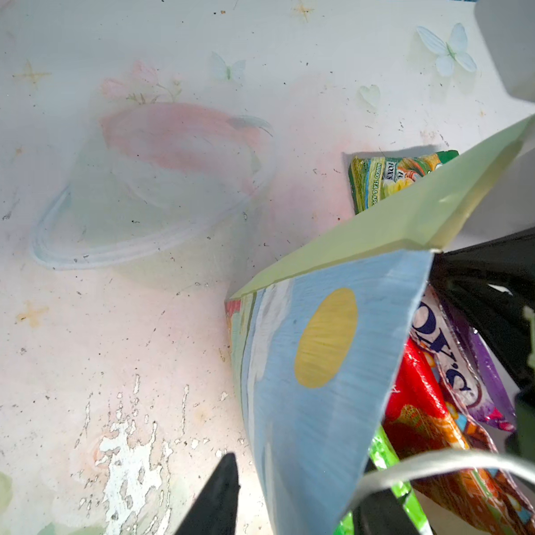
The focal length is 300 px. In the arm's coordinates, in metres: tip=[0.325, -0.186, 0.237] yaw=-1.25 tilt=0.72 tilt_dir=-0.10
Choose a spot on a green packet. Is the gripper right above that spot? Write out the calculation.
Green packet: pixel (379, 177)
Where the gripper would land: (293, 456)
Gap right in the picture: about 0.162 m
Gap up in the picture: about 0.205 m
Picture right, in the arm's axes = (cos(yaw), sin(yaw)) = (cos(-1.25), sin(-1.25)) = (0.315, -0.949)
Picture up, in the arm's axes = (-sin(yaw), cos(yaw)) = (0.949, 0.315)
Move = gap right * picture right + gap up * picture up = 0.162 * (0.315, -0.949) + 0.205 * (0.949, 0.315) = (0.246, -0.089) m
New position = tip + move = (0.325, -0.186) + (0.246, -0.089) = (0.571, -0.275) m
Distance to move = sqrt(0.246^2 + (-0.089)^2) = 0.262 m
Lined up (within 0.02 m)? 0.262 >= 0.02, so no
